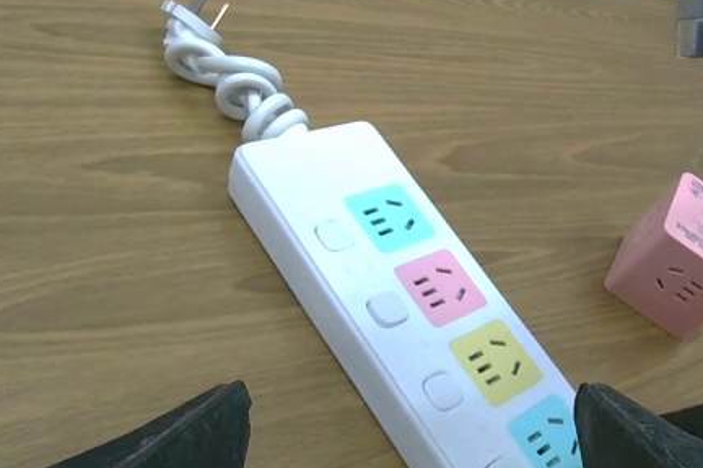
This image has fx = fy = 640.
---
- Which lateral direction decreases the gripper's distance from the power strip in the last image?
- Right.
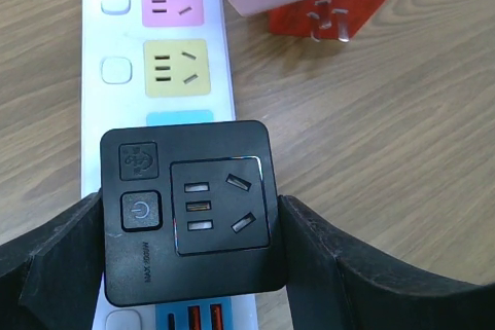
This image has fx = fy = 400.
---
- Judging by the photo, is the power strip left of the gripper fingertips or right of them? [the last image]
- Left.
